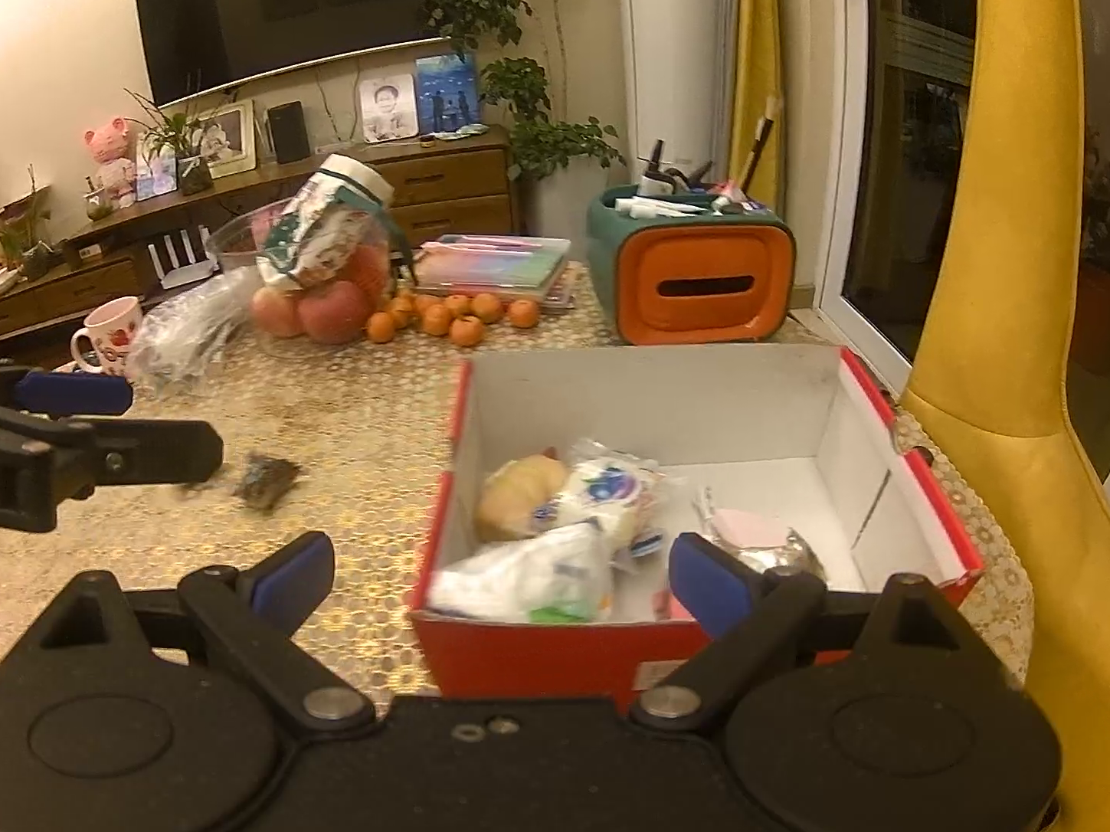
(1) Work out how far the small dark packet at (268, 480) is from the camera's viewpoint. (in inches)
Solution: I'd estimate 17.0 inches.
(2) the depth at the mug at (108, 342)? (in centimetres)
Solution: 59.1 centimetres from the camera.
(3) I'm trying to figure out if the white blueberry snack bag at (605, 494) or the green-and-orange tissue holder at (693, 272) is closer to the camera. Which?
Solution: the white blueberry snack bag
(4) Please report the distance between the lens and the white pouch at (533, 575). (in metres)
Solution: Close to 0.235 metres.
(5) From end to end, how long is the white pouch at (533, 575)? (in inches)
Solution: It's 3.0 inches long.
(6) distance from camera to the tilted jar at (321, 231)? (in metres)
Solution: I'd say 0.584 metres.
